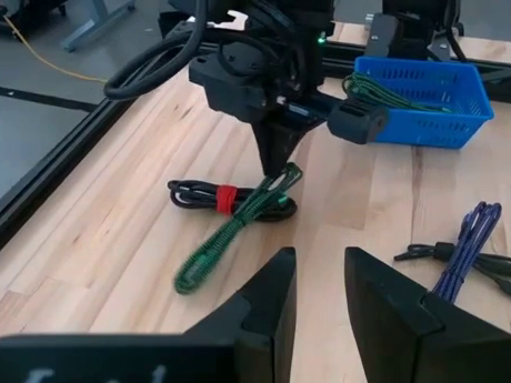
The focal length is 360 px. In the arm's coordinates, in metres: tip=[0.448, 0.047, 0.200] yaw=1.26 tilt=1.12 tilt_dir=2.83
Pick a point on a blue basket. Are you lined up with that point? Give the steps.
Blue basket: at (436, 83)
Where the gripper would land, going straight down: below the picture
Error right in the picture: about 0.182 m
Error up in the picture: about 0.383 m
Picture right, in the arm's axes = (cos(yaw), sin(yaw)) = (cos(1.26), sin(1.26)) = (0.306, 0.952)
Picture up, in the arm's axes = (-sin(yaw), cos(yaw)) = (-0.952, 0.306)
Move = error right * picture right + error up * picture up = 0.182 * (0.306, 0.952) + 0.383 * (-0.952, 0.306) = (-0.309, 0.290) m
Goal = tip + move = (0.448, 0.047) + (-0.309, 0.290) = (0.139, 0.337) m
Length of the move = sqrt((-0.309)^2 + 0.290^2) = 0.424 m
Lined up (within 0.02 m)? 0.424 >= 0.02, so no
